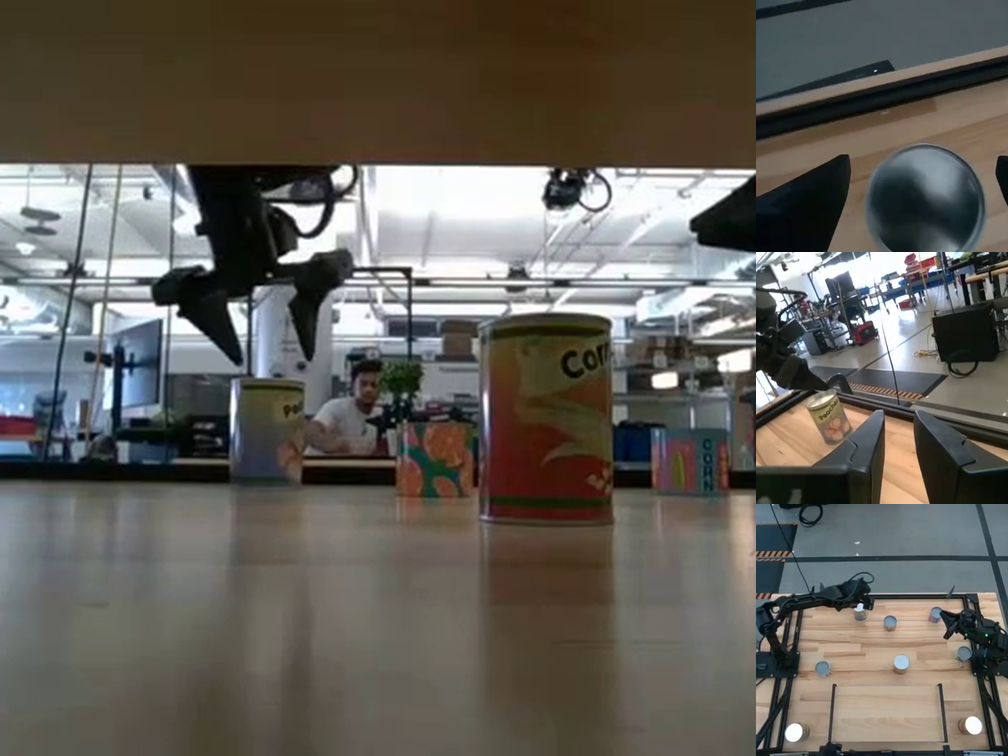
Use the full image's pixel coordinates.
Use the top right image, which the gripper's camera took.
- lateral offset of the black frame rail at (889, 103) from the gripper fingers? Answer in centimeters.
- Around 2.9 cm left.
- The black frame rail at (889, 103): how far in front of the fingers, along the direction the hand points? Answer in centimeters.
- Something like 13.7 cm.
